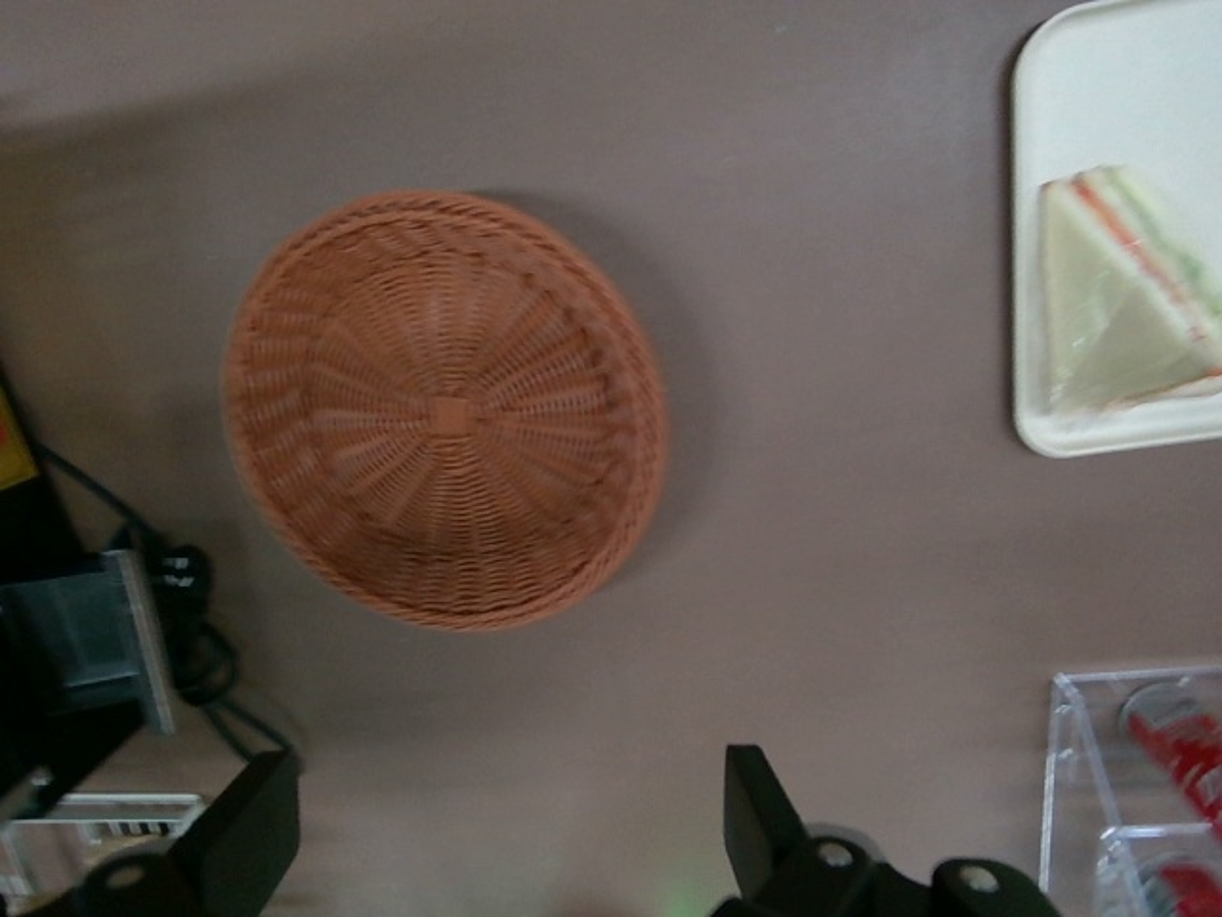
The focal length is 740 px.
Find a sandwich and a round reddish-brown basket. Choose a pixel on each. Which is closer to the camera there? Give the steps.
Sandwich: at (1131, 295), depth ≈ 45.8 cm
Round reddish-brown basket: at (447, 409), depth ≈ 51.4 cm
Comparison: 45.8 < 51.4
Answer: sandwich
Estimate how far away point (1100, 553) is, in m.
0.52
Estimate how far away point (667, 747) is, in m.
0.61
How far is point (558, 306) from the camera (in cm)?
48.1
